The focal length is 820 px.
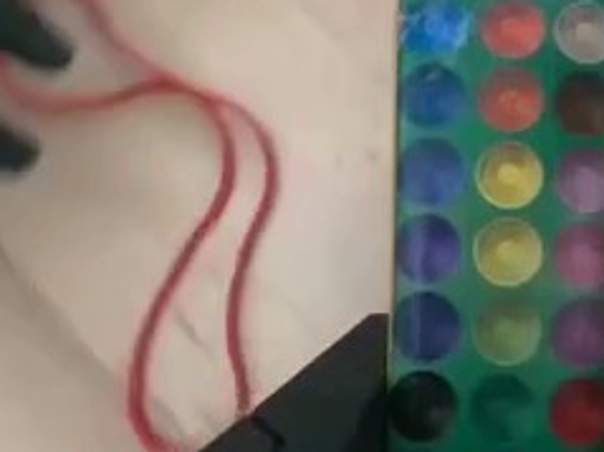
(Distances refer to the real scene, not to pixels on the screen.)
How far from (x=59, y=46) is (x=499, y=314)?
10.7 centimetres

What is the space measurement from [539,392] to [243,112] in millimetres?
131

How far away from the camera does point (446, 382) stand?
0.09 meters

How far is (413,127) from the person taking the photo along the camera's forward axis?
8.9 cm

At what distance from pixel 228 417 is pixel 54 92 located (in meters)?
0.09

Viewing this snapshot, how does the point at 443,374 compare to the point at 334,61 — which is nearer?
the point at 443,374

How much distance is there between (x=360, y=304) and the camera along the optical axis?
0.19 meters

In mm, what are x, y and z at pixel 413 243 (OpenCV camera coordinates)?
(12, 2, 88)

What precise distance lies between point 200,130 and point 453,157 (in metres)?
0.12

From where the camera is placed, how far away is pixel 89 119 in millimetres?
211

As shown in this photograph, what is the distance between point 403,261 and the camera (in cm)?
8.8

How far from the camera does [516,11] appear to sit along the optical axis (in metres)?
0.09

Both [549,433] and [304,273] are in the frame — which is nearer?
[549,433]

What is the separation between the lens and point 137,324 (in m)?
0.20

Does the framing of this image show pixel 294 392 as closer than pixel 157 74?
Yes

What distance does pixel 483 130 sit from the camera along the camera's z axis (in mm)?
87

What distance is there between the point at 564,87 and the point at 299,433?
4.6cm

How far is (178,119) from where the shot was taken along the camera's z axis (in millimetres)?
205

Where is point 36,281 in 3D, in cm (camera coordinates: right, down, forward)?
(-6.3, 1.3, 21.0)

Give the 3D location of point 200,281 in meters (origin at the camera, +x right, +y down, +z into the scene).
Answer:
(-0.023, 0.013, 0.200)
